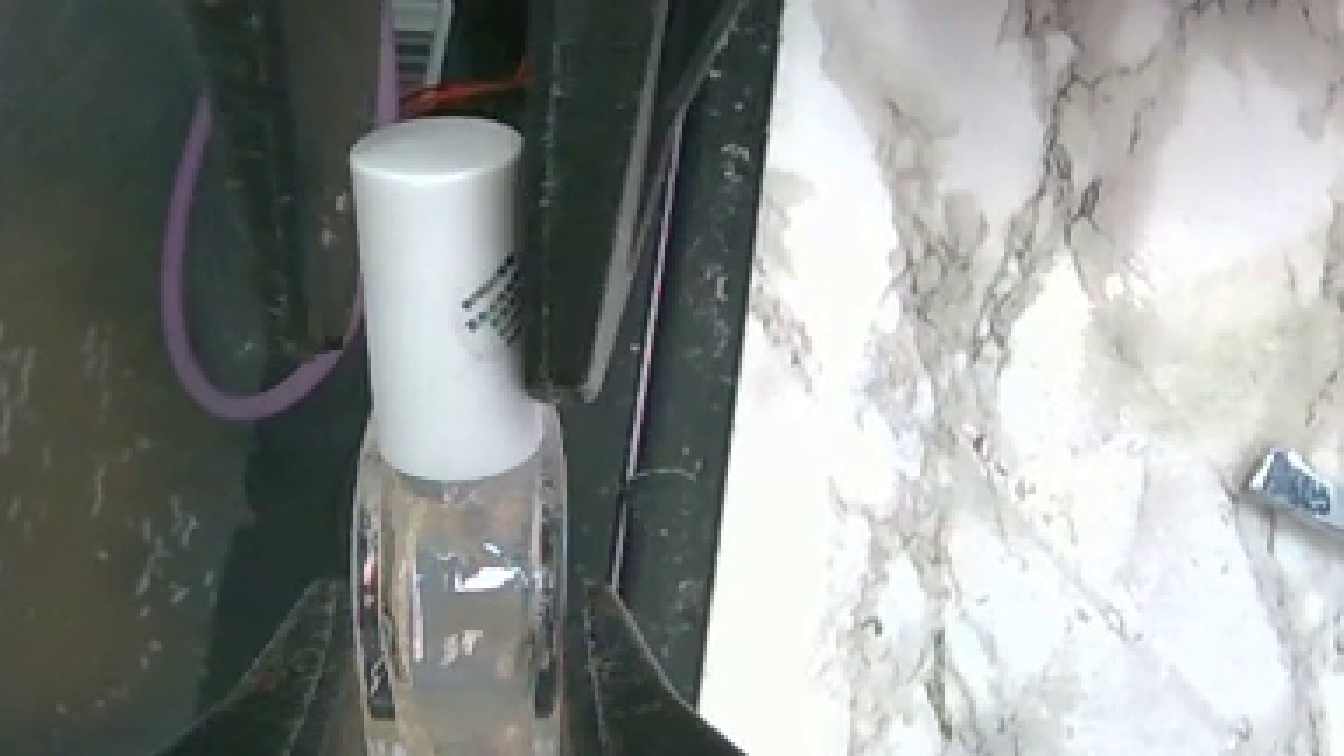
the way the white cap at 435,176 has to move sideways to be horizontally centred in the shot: right.
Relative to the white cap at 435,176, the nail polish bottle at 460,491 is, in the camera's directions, 0.001 m to the right, 0.027 m down and 0.015 m forward.
